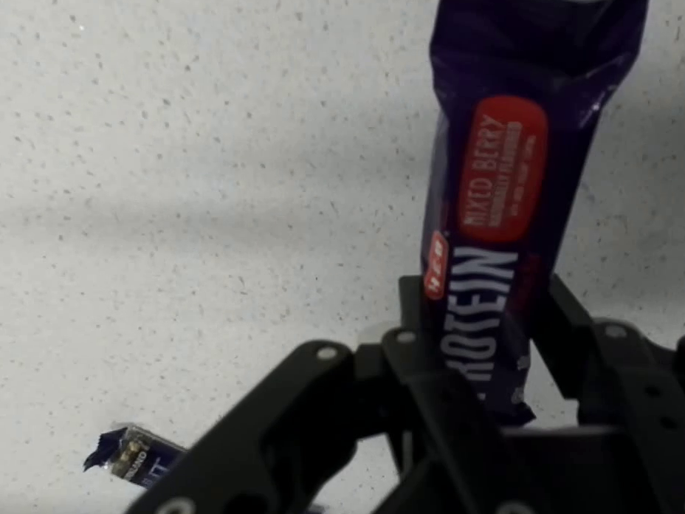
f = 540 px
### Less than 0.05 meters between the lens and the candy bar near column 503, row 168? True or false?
False

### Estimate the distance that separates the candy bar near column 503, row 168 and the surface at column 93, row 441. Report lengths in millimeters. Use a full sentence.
The segment joining the candy bar near column 503, row 168 and the surface at column 93, row 441 has a length of 367 millimeters.

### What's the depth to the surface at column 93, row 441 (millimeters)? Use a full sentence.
Measured from the camera, the surface at column 93, row 441 is 384 millimeters away.

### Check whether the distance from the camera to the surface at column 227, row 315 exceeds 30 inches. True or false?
False

